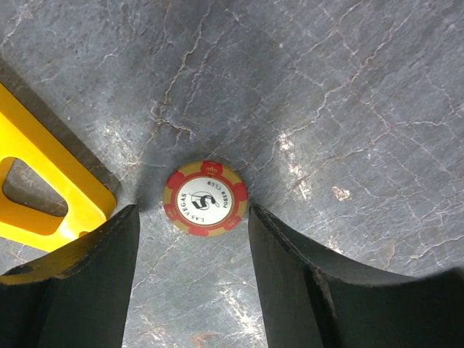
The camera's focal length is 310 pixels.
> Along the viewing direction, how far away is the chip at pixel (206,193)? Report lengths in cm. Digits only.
14.0
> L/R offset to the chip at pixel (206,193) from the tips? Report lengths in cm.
right by 0.6
